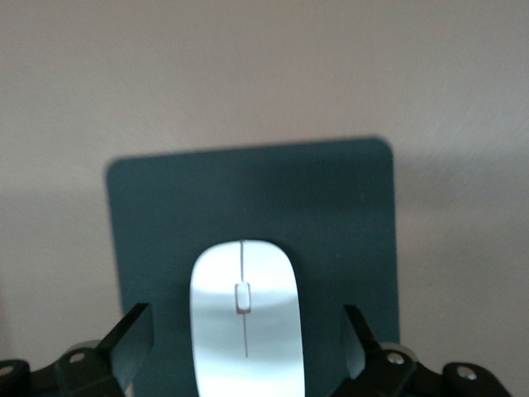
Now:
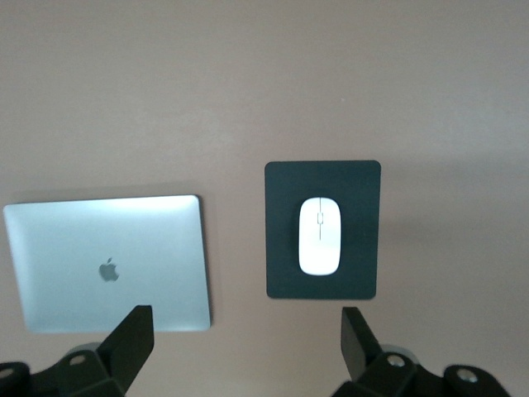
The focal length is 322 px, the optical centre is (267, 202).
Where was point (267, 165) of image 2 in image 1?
[111, 168]
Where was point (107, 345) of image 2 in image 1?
on the gripper
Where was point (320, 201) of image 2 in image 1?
[242, 252]
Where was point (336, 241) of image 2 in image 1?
[293, 356]
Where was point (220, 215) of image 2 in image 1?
[11, 298]
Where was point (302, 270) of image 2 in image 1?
out of view
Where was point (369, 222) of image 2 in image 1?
[375, 292]
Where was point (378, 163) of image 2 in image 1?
[384, 145]
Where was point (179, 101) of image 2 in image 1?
out of view
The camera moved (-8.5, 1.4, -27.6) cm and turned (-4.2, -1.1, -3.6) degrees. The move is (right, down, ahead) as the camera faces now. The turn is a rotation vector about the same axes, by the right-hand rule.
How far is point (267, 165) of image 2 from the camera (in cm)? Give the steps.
Same point in image 1: (111, 168)
Lens distortion: small
Without the rotation = (111, 168) rotated by (4.2, 1.1, 3.6) degrees = (120, 135)
Parallax in x = 120 - 267 = -147 px
Pixels from centre = 120 - 267 = -147 px
Depth = (focal length × move right - pixels from centre × move ahead) / parallax = (322 × (-8.5) - (-147) × (-27.6)) / (-147) = (-2737 - 4057.2) / (-147) = -6794.2 / (-147) = 46.2 cm
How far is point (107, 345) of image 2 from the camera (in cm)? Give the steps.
Same point in image 1: it moves with the camera, so can't triangulate
Depth by eye ≈ 11.6 cm
